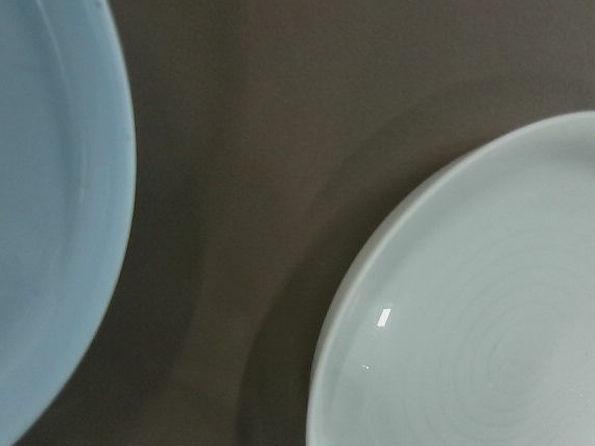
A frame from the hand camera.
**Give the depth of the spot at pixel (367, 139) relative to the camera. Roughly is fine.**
It's about 15 cm away.

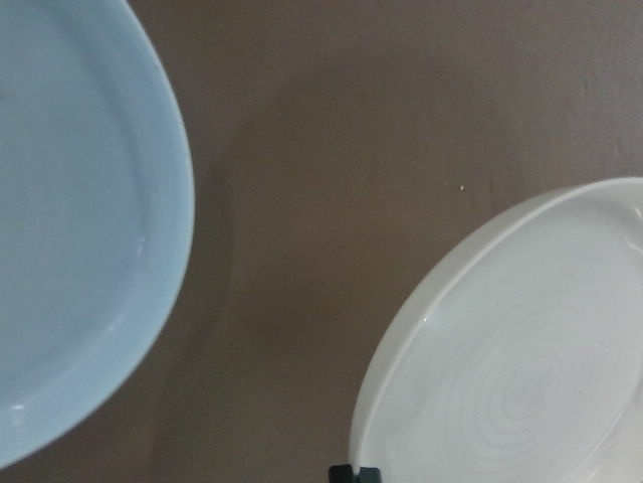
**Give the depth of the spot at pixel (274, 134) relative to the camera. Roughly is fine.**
It's about 18 cm away.

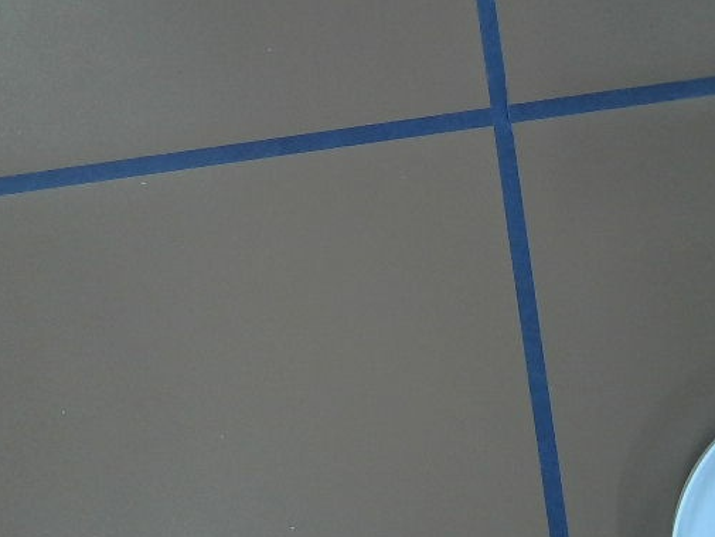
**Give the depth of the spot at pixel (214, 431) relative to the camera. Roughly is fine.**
It's about 36 cm away.

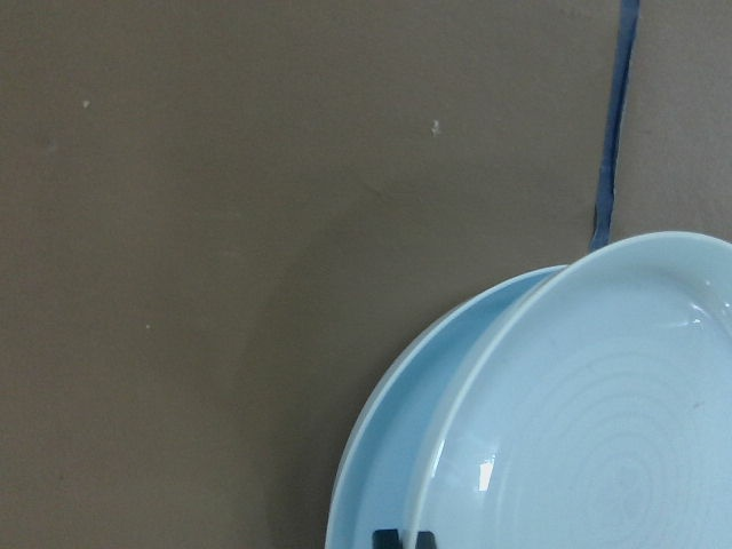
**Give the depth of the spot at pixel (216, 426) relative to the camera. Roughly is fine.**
It's about 17 cm away.

